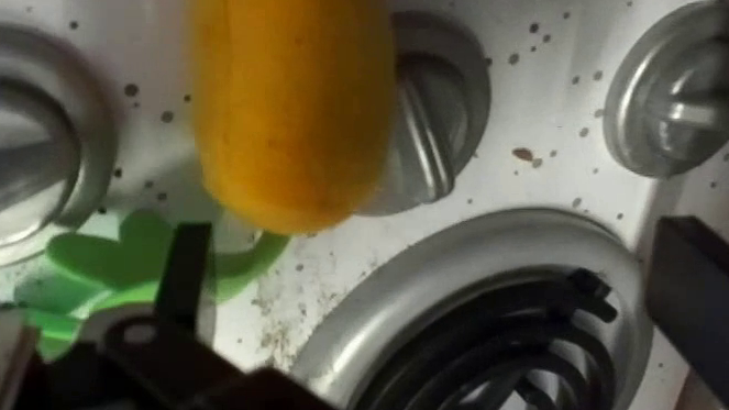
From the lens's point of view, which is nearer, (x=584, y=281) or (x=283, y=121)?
(x=283, y=121)

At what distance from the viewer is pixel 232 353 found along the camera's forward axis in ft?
0.76

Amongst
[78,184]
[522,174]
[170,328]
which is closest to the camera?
[170,328]

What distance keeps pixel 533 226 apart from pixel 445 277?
33mm

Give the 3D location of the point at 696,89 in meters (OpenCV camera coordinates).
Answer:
(0.093, -0.033, 0.233)

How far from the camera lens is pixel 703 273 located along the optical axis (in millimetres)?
148

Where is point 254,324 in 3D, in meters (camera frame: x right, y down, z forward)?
(-0.032, 0.034, 0.230)

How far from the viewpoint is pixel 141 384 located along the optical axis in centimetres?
10.2

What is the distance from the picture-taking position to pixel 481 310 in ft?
0.79

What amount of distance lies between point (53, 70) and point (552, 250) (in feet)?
0.51

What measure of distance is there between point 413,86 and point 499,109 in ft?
0.12

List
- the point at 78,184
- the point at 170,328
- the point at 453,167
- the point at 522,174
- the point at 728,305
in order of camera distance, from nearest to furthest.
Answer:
the point at 170,328
the point at 728,305
the point at 78,184
the point at 453,167
the point at 522,174

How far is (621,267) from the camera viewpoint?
271 mm

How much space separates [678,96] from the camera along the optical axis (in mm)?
232

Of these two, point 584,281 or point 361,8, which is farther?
point 584,281

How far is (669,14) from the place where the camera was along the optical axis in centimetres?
23.1

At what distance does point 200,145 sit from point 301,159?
2.4cm

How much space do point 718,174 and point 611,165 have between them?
4.6 cm

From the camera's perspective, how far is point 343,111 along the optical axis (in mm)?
154

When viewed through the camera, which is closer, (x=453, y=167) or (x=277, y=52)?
(x=277, y=52)

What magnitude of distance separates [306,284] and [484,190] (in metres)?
0.06

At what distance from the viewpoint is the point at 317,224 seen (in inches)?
6.40

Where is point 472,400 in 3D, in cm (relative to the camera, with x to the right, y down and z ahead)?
(3.2, 5.9, 25.2)
